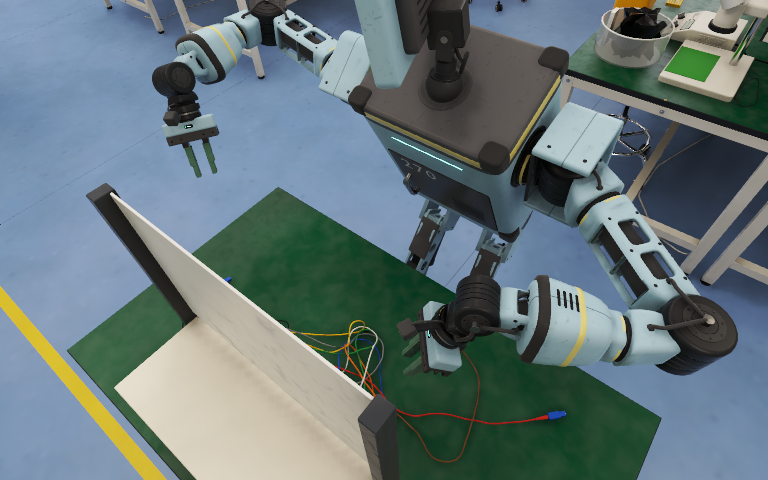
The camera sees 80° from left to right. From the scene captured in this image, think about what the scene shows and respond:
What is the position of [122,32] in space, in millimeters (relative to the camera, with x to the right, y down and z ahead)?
(-2133, -1693, 3730)

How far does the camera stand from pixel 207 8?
395.2cm

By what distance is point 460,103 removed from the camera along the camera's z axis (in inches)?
32.44

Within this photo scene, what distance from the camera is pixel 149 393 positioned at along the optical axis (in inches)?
29.49

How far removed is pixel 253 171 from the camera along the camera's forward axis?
8.521 ft

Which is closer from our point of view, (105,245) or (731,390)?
(731,390)

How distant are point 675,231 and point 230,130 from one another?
2.464 m

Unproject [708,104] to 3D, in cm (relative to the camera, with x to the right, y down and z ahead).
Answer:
(114.1, -47.6, 160.8)

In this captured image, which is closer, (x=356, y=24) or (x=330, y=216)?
(x=330, y=216)

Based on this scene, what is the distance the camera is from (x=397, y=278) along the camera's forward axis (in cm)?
113.0

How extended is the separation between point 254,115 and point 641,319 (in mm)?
2738

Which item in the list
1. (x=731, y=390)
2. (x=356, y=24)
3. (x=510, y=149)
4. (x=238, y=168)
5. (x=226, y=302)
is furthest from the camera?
(x=356, y=24)

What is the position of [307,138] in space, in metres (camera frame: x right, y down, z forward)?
(-0.463, -0.614, 2.768)

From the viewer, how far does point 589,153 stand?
2.502 feet

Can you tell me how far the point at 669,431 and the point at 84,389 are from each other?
2219mm

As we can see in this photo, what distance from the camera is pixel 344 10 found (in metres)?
3.829

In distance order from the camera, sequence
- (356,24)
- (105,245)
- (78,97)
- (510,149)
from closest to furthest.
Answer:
(510,149), (105,245), (78,97), (356,24)

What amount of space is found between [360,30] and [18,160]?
2477 mm

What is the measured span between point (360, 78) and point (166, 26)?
11.795 feet

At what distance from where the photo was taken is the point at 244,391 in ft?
2.445

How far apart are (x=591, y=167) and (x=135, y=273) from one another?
2.100 metres

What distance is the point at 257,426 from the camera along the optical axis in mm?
709
